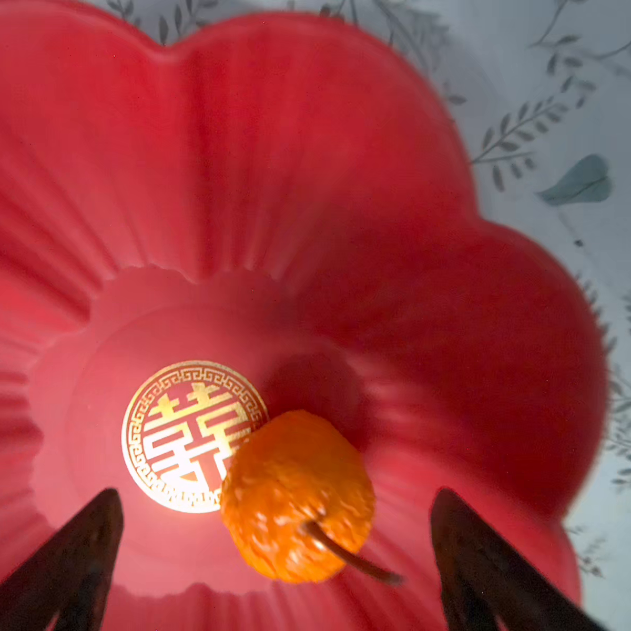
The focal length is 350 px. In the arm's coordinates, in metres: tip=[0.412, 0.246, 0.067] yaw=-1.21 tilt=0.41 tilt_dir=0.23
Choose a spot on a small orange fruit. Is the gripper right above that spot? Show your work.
Small orange fruit: pixel (297, 497)
Spot straight below the gripper: (272, 479)
Offset right in the picture: about 0.007 m
Offset up in the picture: about -0.004 m
Picture right, in the arm's axes = (cos(yaw), sin(yaw)) = (cos(-1.21), sin(-1.21)) = (0.353, -0.936)
Picture up, in the arm's axes = (-sin(yaw), cos(yaw)) = (0.936, 0.353)
Move = offset right * picture right + offset up * picture up = 0.007 * (0.353, -0.936) + (-0.004) * (0.936, 0.353) = (-0.001, -0.008) m
New position = tip + move = (0.412, 0.246) + (-0.001, -0.008) = (0.411, 0.238) m
Length of the move = sqrt((-0.001)^2 + (-0.008)^2) = 0.008 m
Lined up (within 0.02 m)? 0.008 < 0.02, so yes
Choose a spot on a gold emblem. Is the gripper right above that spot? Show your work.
Gold emblem: pixel (175, 431)
Spot straight below the gripper: (272, 479)
Offset right in the picture: about -0.037 m
Offset up in the picture: about 0.000 m
Picture right, in the arm's axes = (cos(yaw), sin(yaw)) = (cos(-1.21), sin(-1.21)) = (0.353, -0.936)
Picture up, in the arm's axes = (-sin(yaw), cos(yaw)) = (0.936, 0.353)
Move = offset right * picture right + offset up * picture up = -0.037 * (0.353, -0.936) + 0.000 * (0.936, 0.353) = (-0.013, 0.035) m
New position = tip + move = (0.412, 0.246) + (-0.013, 0.035) = (0.399, 0.281) m
Length of the move = sqrt((-0.013)^2 + 0.035^2) = 0.037 m
Lined up (within 0.02 m)? 0.037 >= 0.02, so no
